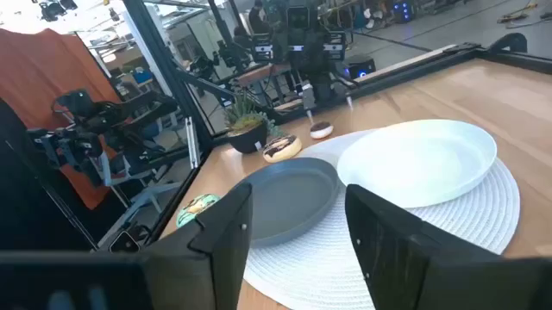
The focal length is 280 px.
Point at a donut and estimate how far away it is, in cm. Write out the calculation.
Position in the image: (282, 147)
Opposite edges: (263, 154), (300, 143)
Span in the image = √((300 − 263)² + (154 − 143)²) = 39 px
Actual span ≈ 8.1 cm
Depth = focal length × actual span ÷ span in the image = 280 × 8.1 ÷ 39 = 58.2 cm
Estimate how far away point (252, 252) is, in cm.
35.9
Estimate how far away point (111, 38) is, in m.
3.48
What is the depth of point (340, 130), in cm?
59.2
